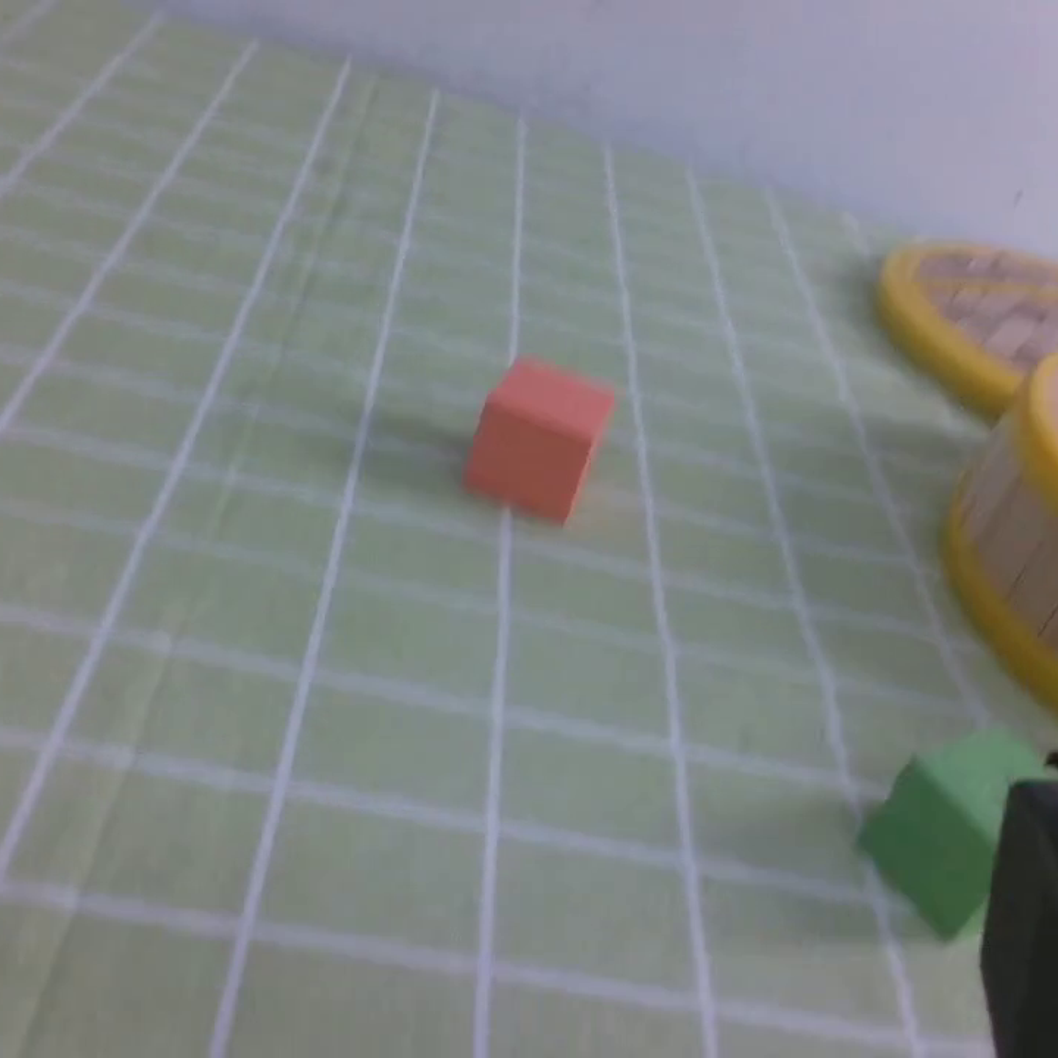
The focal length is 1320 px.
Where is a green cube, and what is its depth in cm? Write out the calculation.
Position in the image: (929, 832)
Edges: (911, 901), (982, 730)
Apparent size = √((982 - 911)² + (901 - 730)²) = 185 px
True size ≈ 4.4 cm
Distance from the camera = focal length · true size / apparent size = 1320 · 4.4 / 185 = 31.4 cm
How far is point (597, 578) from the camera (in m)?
0.392
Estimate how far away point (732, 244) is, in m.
0.656
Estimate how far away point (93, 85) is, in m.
0.579
